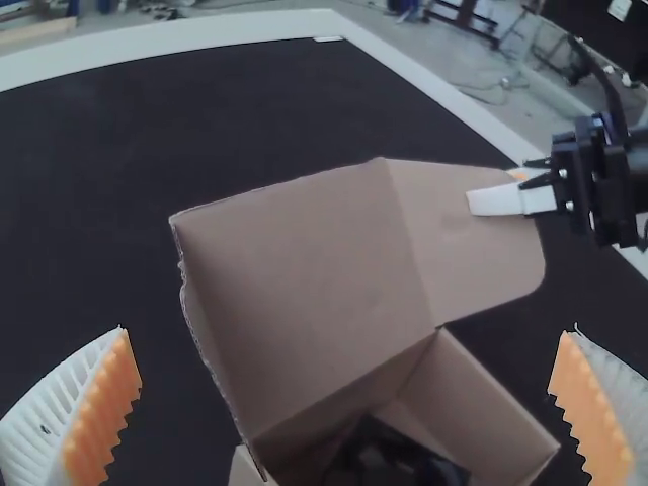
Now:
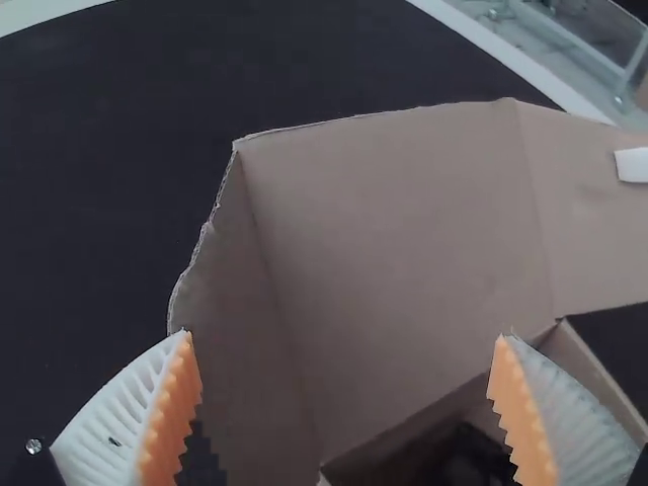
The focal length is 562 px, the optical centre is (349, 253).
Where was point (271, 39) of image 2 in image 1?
[264, 102]
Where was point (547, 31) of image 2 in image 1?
[557, 100]
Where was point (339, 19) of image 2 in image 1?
[327, 86]
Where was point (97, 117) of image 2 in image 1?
[113, 157]
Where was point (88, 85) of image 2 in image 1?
[108, 130]
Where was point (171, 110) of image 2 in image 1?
[173, 157]
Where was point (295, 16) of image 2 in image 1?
[288, 82]
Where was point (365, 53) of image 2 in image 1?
[343, 117]
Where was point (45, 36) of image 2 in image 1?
[73, 83]
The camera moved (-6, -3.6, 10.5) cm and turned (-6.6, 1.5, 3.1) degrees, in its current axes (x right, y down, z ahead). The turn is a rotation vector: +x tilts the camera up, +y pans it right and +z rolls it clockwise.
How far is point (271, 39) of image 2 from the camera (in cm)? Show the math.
Match in image 1: (264, 102)
Lens distortion: too large to triangulate
Estimated depth ≈ 62.3 cm
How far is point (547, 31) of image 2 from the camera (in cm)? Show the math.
Match in image 1: (557, 100)
Lens distortion: too large to triangulate
Estimated depth ≈ 347.2 cm
